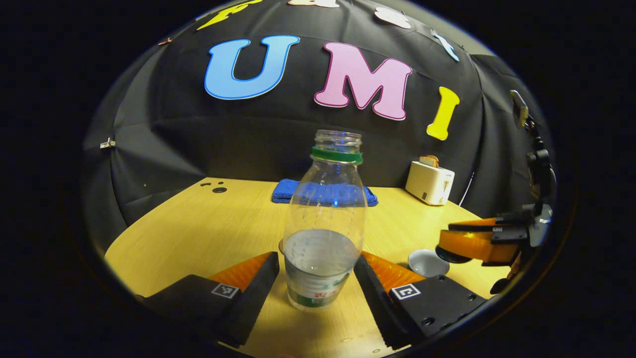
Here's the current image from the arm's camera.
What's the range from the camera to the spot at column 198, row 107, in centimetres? Roughly 36.6 cm.
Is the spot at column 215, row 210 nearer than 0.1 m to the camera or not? nope
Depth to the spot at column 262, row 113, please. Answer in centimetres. Roughly 42.4 cm.
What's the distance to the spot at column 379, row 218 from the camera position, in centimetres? The depth is 38.3 cm.
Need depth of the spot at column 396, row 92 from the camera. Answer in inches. 16.6 in.
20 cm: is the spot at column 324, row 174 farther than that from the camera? nope
